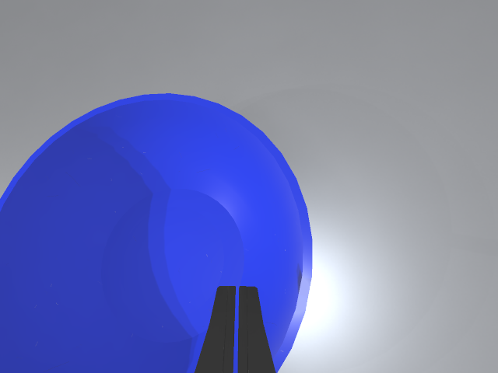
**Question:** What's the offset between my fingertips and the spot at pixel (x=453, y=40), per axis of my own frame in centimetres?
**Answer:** 10.4 cm right, 7.0 cm up and 9.6 cm forward.

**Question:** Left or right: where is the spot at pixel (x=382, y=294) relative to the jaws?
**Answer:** Right for the spot at pixel (x=382, y=294).

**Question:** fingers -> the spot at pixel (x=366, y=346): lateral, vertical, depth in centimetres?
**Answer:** 4.9 cm right, 4.0 cm down and 1.5 cm forward to reach the spot at pixel (x=366, y=346).

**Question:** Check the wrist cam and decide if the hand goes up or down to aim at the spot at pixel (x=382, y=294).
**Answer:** That's a move down.

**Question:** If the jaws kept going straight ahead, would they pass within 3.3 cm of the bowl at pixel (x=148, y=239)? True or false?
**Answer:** False.

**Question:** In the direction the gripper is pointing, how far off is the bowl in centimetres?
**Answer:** 5.5 cm or so.

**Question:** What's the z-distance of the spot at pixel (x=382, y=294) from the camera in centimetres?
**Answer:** Looks like 13.9 cm.

